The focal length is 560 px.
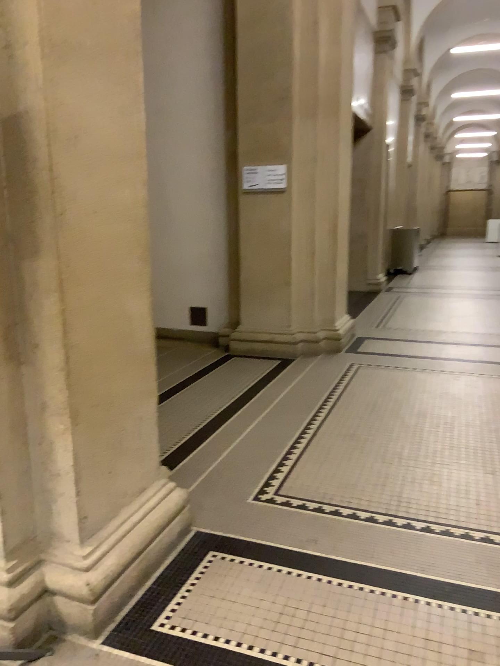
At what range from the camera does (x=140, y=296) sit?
212cm

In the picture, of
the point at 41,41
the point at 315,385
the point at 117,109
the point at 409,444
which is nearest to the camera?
the point at 41,41

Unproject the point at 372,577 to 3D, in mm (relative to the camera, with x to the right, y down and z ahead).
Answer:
(465, 945, 2129)

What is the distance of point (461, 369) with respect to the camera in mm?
4902

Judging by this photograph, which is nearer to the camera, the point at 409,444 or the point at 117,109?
the point at 117,109

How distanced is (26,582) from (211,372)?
10.6 feet

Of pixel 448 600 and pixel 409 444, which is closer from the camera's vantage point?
pixel 448 600

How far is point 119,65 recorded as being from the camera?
190 cm

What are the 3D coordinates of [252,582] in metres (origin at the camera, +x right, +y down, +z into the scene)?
(0.01, 0.96, 2.11)

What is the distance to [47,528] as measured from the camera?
1918 mm

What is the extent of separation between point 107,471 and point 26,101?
1236 mm

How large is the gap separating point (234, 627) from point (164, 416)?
211 cm

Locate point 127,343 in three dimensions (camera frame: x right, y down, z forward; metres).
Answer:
(-0.46, 0.05, 2.08)

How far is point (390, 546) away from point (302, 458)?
0.91m

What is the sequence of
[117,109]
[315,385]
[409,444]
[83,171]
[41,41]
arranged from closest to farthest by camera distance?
[41,41], [83,171], [117,109], [409,444], [315,385]

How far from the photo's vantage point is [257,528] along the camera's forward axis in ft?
8.09

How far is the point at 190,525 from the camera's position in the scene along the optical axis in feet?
8.13

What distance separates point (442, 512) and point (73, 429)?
1.74m

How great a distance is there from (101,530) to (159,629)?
384mm

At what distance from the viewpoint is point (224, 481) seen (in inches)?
114

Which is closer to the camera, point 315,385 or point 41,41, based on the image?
point 41,41

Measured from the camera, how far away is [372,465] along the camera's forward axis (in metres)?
3.06

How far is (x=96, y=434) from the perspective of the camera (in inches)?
75.7
